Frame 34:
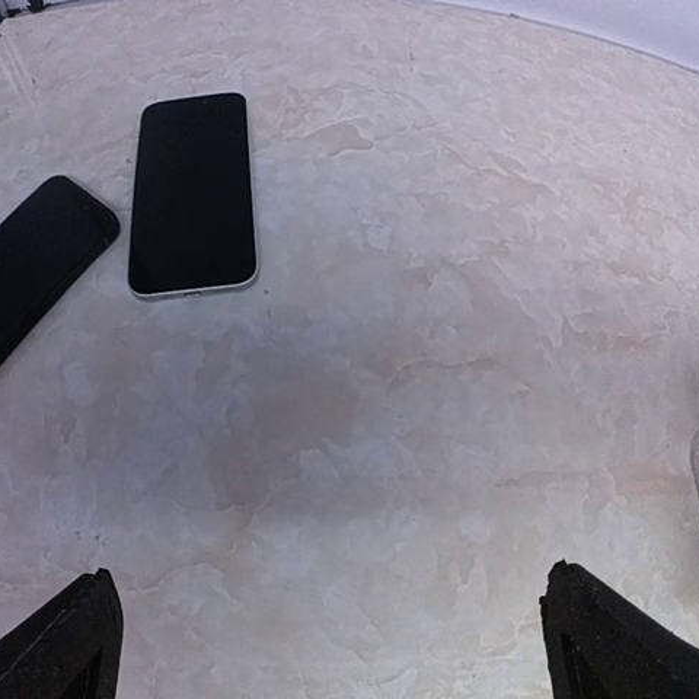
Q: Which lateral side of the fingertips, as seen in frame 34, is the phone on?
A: left
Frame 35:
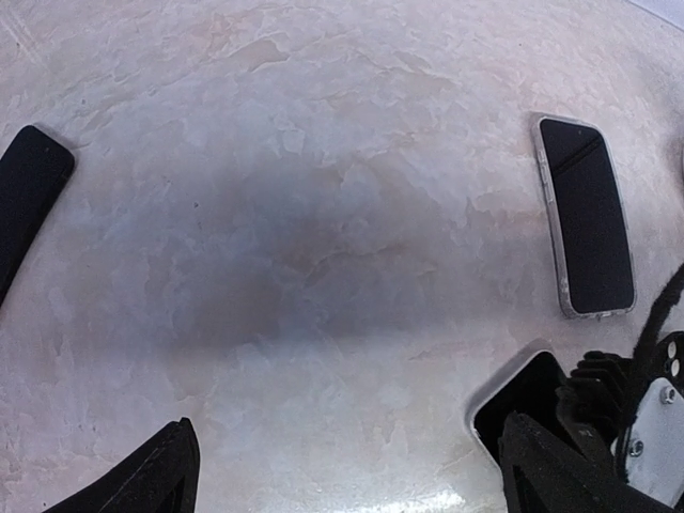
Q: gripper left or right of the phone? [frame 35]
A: left
